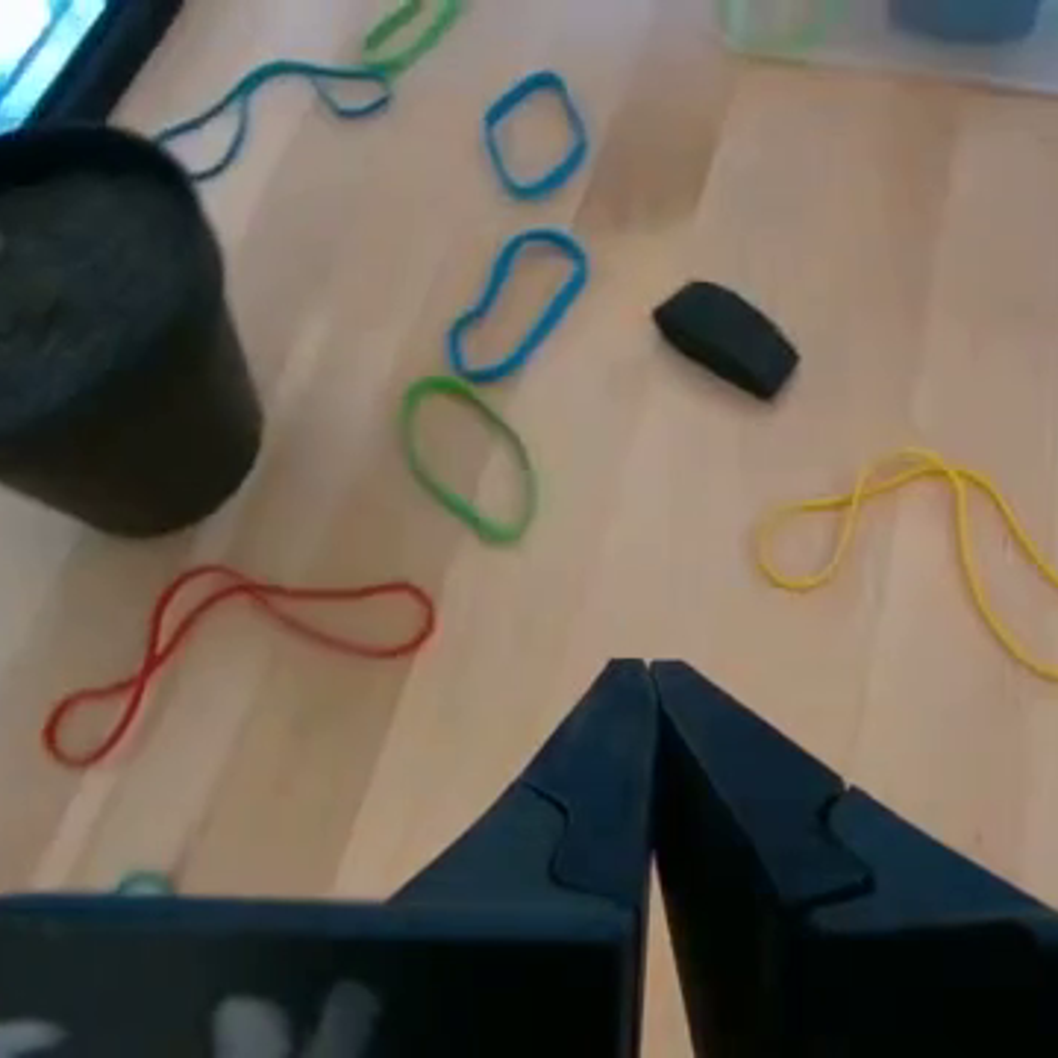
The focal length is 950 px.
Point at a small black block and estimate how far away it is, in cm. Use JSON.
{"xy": [712, 324], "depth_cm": 33.6}
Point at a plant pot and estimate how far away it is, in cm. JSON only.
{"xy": [39, 362], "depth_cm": 27.8}
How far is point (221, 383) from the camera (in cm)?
31.1
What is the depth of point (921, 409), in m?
0.329
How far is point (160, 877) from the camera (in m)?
0.292
